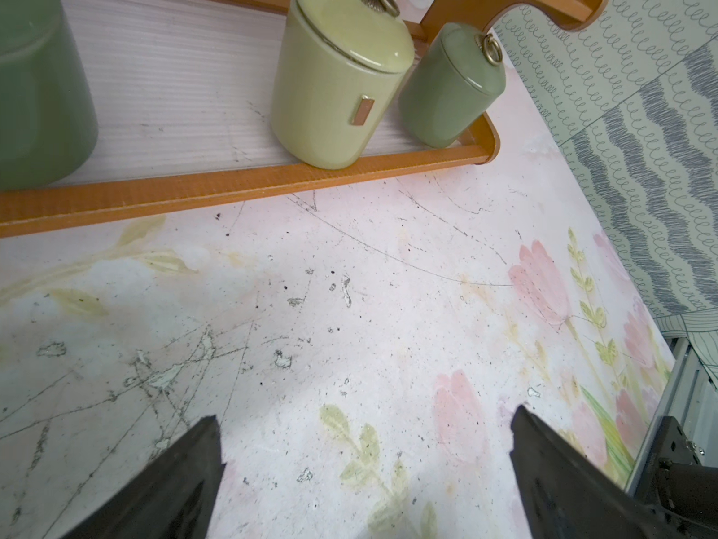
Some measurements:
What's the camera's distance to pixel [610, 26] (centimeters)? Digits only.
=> 48.6
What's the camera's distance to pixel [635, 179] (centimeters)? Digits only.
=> 51.5
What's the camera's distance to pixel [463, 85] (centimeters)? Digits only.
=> 24.8
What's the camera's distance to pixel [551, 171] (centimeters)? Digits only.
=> 48.1
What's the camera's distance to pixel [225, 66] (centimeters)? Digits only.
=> 24.4
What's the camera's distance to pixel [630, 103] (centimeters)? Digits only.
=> 49.3
